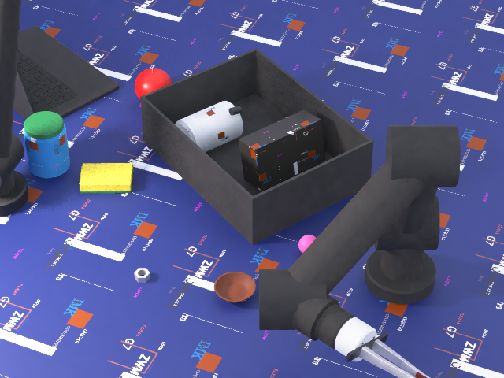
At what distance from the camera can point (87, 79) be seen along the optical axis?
290.9cm

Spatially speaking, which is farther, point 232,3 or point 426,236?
point 232,3

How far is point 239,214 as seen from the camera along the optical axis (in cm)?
251.3

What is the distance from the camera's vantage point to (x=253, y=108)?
2843 mm

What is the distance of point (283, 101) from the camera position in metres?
2.80

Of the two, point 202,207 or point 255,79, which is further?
point 255,79

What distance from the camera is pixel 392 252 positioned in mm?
2353

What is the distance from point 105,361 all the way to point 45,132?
54.3cm

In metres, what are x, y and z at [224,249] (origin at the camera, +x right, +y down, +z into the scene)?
(-0.053, 0.118, 2.509)

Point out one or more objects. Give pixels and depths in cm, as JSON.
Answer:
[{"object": "laptop", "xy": [54, 77], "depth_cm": 291.4}, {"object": "jar", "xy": [212, 126], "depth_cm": 267.8}]

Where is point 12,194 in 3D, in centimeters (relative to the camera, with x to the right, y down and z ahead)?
(-48.2, 1.2, 257.8)

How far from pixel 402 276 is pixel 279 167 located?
1.263 feet

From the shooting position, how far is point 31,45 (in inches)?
118.59

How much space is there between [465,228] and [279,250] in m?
0.38

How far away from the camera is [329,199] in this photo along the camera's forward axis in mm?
2589

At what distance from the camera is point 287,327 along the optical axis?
2123mm

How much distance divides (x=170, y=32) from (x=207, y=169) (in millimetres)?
628

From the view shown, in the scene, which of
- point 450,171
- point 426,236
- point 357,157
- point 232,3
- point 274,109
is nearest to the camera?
point 450,171
